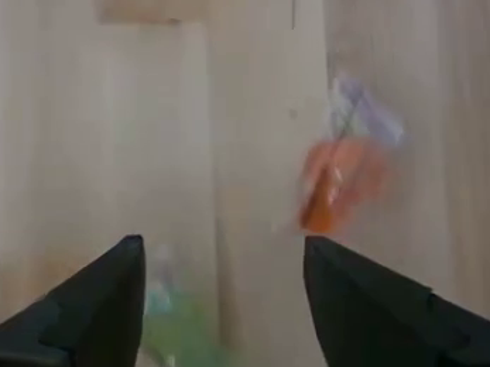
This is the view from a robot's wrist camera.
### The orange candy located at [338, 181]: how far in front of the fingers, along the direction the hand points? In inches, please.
2.2

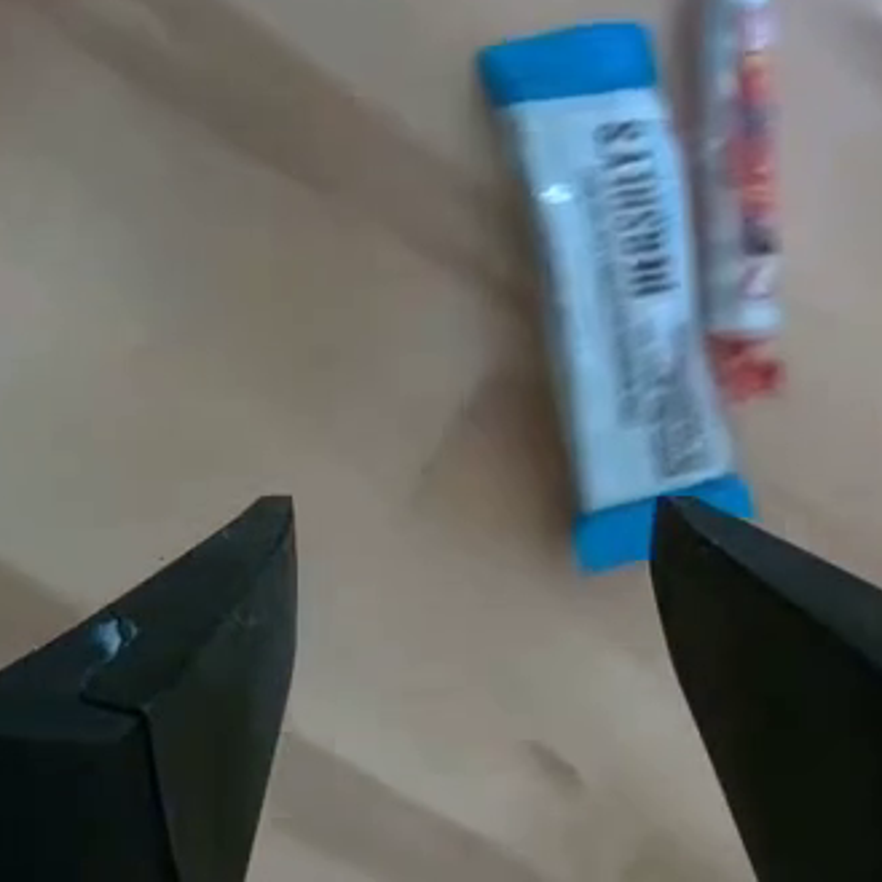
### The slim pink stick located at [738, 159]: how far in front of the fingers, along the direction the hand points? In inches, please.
2.7

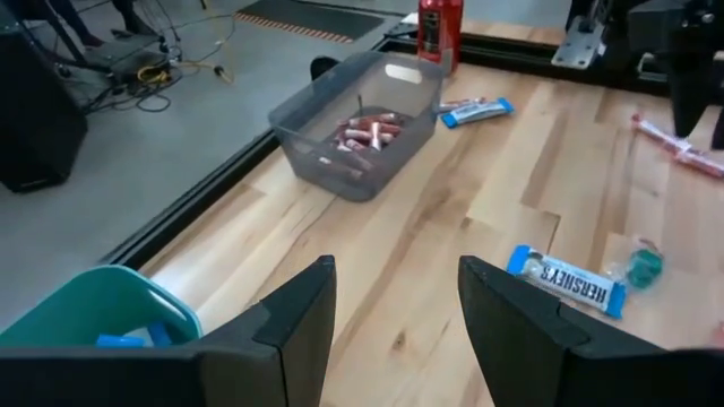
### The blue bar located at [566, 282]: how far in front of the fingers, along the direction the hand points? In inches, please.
7.0

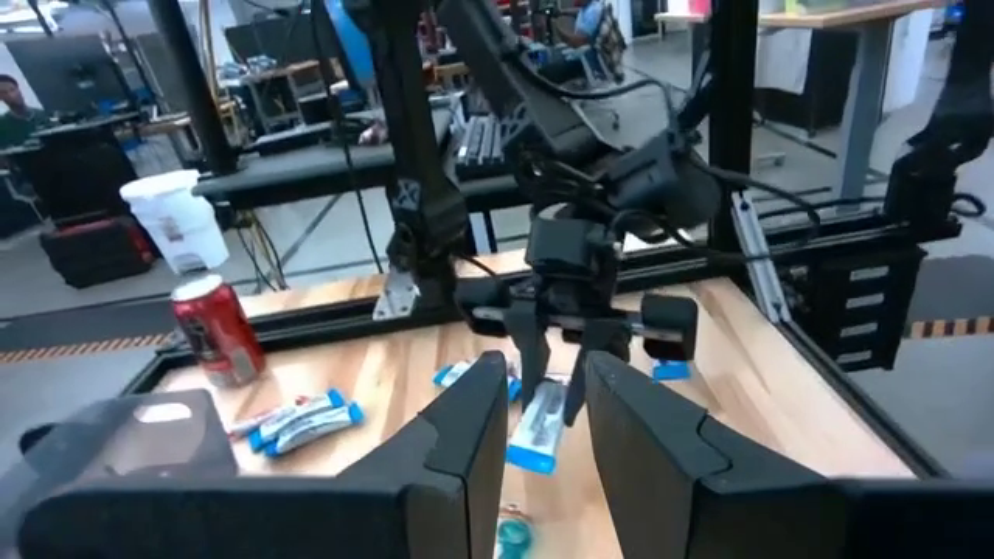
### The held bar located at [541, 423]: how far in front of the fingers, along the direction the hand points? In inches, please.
7.6

